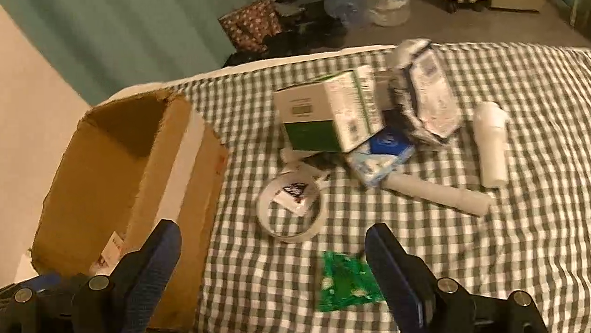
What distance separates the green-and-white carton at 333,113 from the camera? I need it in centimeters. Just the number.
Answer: 27.2
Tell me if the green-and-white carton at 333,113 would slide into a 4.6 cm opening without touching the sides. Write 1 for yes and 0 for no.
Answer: 0
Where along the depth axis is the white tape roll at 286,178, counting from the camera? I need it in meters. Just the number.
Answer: 0.362
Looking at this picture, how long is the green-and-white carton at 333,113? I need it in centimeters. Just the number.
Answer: 10.6
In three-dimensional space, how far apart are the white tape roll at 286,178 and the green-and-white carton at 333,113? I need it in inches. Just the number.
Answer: 4.9
